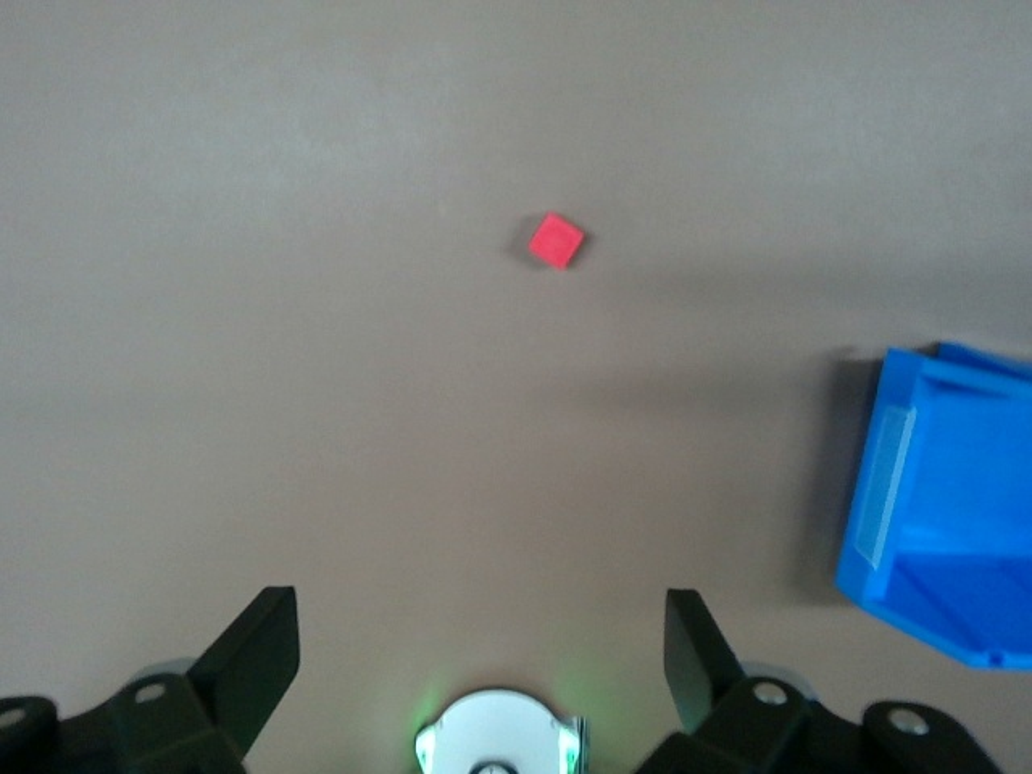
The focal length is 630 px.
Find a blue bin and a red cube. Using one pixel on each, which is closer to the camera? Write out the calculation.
Blue bin: at (937, 549), depth ≈ 61.8 cm
Red cube: at (557, 237), depth ≈ 52.9 cm
Comparison: 52.9 < 61.8
Answer: red cube
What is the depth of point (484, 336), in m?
0.586
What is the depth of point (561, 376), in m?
0.592
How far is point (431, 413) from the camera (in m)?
0.605
